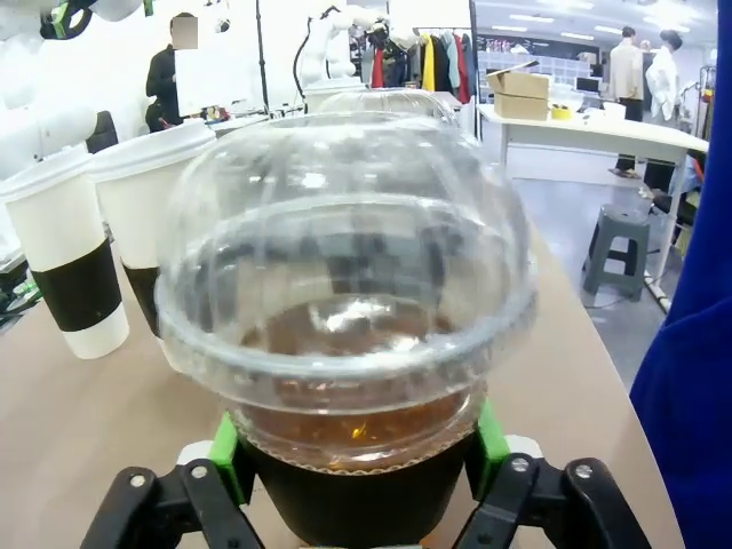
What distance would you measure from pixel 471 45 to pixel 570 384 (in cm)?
444.6

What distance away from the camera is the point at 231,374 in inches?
3.03

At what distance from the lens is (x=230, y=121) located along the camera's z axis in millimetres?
2083

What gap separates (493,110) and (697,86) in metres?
4.225

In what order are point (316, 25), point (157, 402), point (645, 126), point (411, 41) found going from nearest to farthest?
point (157, 402)
point (645, 126)
point (316, 25)
point (411, 41)

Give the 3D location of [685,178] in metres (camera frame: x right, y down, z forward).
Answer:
(2.012, -0.679, 2.002)

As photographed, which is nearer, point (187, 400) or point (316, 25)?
point (187, 400)

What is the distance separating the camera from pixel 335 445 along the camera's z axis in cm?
8.6

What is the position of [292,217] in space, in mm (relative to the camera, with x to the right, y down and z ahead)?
(-16, -15, 89)

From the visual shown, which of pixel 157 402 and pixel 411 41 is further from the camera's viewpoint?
pixel 411 41

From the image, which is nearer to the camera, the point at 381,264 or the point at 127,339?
the point at 381,264

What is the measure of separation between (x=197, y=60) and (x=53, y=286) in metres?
2.086

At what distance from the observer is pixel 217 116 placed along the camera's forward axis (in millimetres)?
2052

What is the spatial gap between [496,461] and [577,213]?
3.311 metres

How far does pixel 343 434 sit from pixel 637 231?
7.019ft

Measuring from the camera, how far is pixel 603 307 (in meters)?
1.813

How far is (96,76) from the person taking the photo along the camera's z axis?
2473 millimetres

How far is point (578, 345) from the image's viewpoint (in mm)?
284

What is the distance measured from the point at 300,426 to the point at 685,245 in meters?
2.874

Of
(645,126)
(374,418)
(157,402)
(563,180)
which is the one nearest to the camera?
(374,418)

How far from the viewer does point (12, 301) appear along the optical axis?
583 mm

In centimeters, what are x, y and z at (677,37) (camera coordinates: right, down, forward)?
(281.1, -225.5, 246.3)

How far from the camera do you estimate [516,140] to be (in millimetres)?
1468
